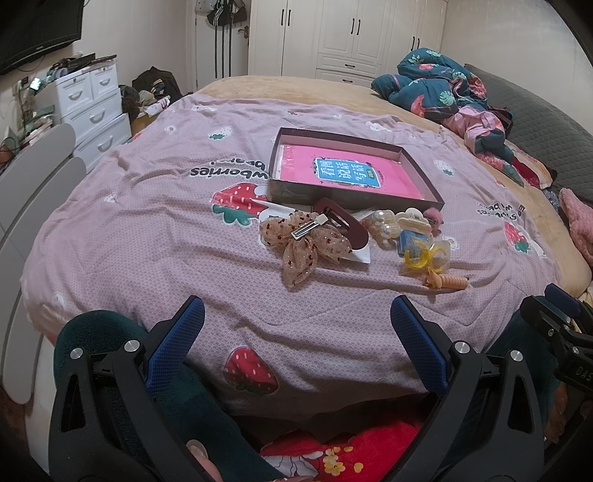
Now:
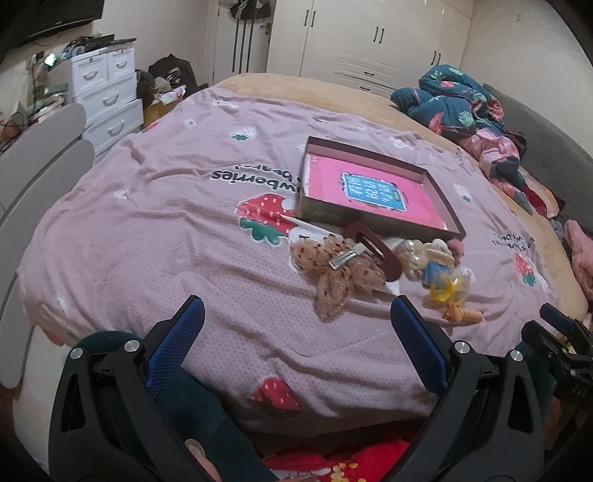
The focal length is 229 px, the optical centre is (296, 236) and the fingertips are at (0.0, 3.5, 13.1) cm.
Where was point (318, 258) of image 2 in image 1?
[282, 232]
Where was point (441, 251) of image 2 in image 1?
[416, 219]
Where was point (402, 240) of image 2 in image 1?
[373, 211]
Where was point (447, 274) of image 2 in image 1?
[423, 240]
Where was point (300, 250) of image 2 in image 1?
[267, 226]
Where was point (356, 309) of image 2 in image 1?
[324, 278]
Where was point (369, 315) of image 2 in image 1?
[338, 284]
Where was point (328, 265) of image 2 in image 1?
[290, 236]
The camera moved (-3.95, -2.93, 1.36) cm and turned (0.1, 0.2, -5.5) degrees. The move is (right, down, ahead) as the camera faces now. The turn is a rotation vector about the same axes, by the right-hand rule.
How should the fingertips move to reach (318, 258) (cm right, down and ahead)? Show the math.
In image 1: (282, 232)
Lens distortion: small
Corrected for the turn = (282, 232) rotated by (-0.1, -0.2, 5.5) degrees = (282, 231)
Parallax in x = 282 − 318 = -36 px
Pixels from centre = 282 − 296 = -14 px
Depth = (focal length × move right − pixels from centre × move ahead) ÷ parallax = (229 × (-3.95) − (-14) × 1.36) ÷ (-36) = (-904.55 − (-19.04)) ÷ (-36) = -885.51 ÷ (-36) = 24.6 cm
Right of the camera = (x − centre x) × depth ÷ focal length = (318 − 296) × 24.6 ÷ 229 = 2.4 cm
Down from the camera = (y − centre y) × depth ÷ focal length = (258 − 236) × 24.6 ÷ 229 = 2.4 cm
From the fingertips = (right, down, depth) − fingertips = (2.4, 2.4, 24.6) − (0.0, 3.5, 13.1) = (2.4, -1.1, 11.5) cm
Between the fingers? no
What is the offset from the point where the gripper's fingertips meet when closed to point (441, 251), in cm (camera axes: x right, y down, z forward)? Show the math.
In image 1: (416, 219)
Lens distortion: too large to triangulate
Estimated depth ≈ 28.4 cm
Right of the camera ≈ 21.2 cm
Down from the camera ≈ 2.2 cm
From the fingertips = (right, down, depth) − fingertips = (21.2, 2.2, 28.4) − (0.0, 3.5, 13.1) = (21.2, -1.3, 15.3) cm
Between the fingers? no
